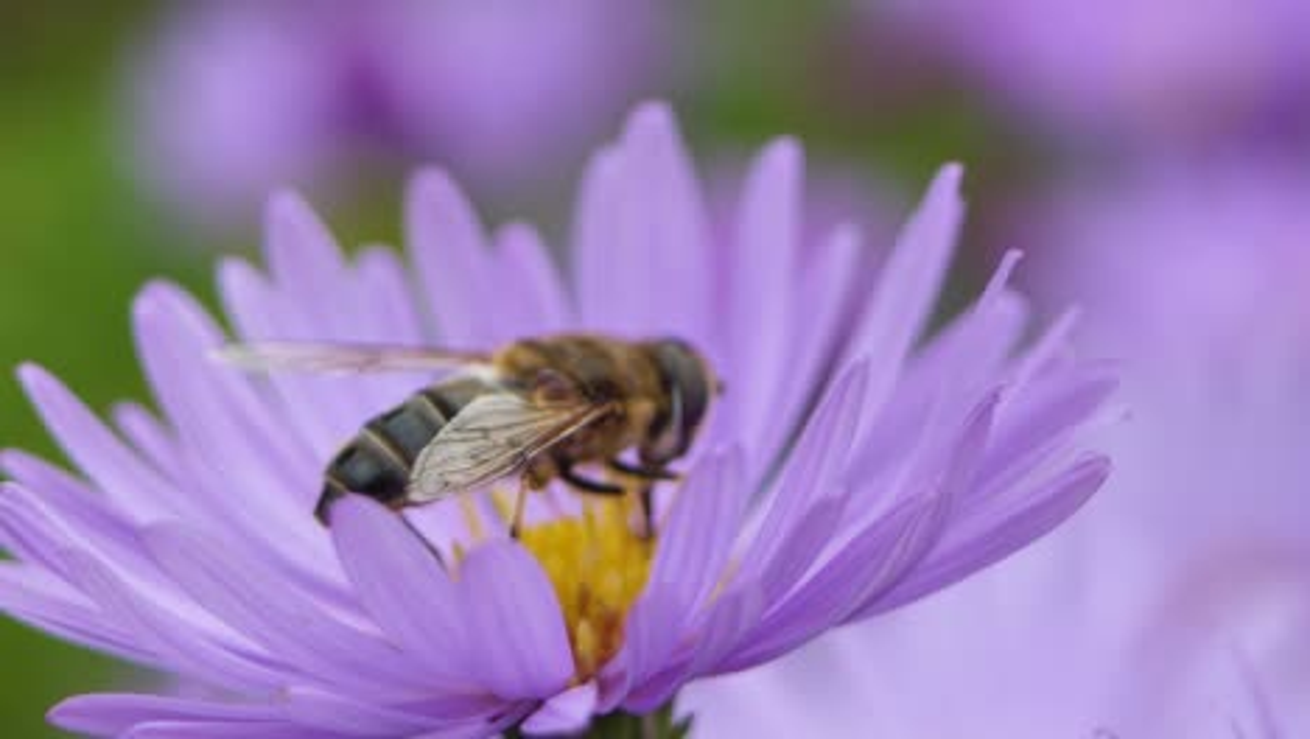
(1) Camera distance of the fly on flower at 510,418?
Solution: ~12.1cm
